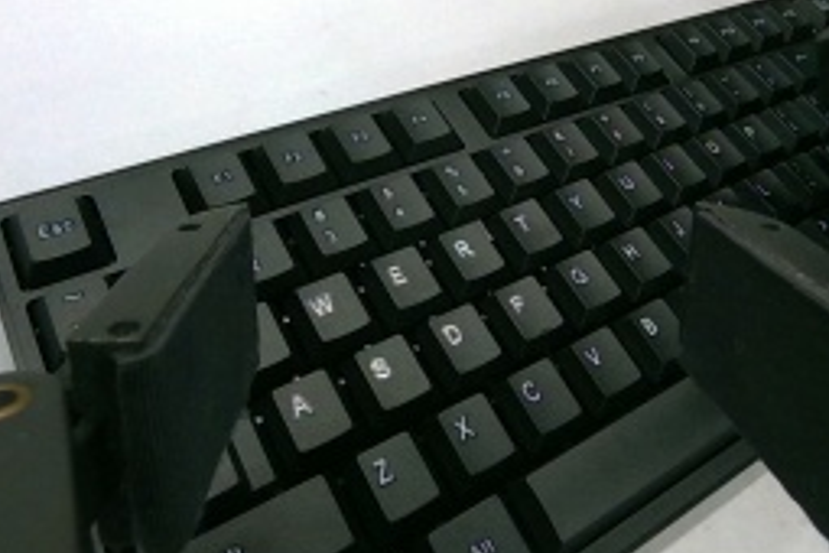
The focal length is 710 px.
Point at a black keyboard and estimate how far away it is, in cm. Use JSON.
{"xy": [479, 437], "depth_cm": 14.6}
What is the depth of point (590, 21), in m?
0.28
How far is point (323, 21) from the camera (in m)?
0.24
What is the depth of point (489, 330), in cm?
16.5
